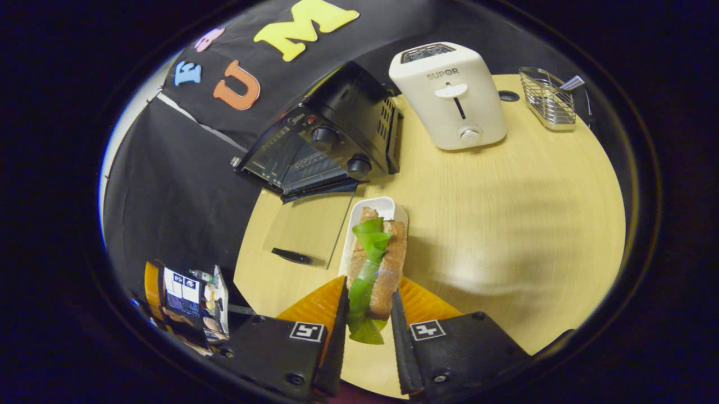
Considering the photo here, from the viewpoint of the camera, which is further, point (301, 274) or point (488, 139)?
point (301, 274)

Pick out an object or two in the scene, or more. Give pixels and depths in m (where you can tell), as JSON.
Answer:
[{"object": "wooden table", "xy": [505, 224], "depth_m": 0.166}, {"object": "sandwich", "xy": [375, 264], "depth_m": 0.117}, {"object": "wire basket", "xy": [547, 101]}, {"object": "white toaster", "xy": [446, 92], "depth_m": 0.151}, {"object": "small white tray", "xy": [377, 206]}, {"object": "electric oven", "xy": [331, 140], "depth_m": 0.202}]

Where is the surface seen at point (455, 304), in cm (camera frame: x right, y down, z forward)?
(10.4, 12.5, 15.4)

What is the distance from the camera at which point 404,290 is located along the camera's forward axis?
113 millimetres

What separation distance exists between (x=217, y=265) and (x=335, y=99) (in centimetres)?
137.4

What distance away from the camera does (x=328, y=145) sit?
205 millimetres

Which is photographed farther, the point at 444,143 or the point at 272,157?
the point at 272,157

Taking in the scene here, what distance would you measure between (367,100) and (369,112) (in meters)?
0.03

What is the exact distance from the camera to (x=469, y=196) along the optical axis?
0.21m

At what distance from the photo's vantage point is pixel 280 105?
24.73 inches

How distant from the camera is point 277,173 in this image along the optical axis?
447mm

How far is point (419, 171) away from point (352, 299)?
0.25m

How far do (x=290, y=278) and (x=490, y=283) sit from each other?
0.39 m

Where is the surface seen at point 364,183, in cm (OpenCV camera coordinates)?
(0.4, -4.8, 33.6)

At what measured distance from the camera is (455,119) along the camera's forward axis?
0.625 feet

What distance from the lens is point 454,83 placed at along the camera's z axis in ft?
0.45

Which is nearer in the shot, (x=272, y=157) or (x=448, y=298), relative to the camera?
(x=448, y=298)

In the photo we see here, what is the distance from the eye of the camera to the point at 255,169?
0.40 m
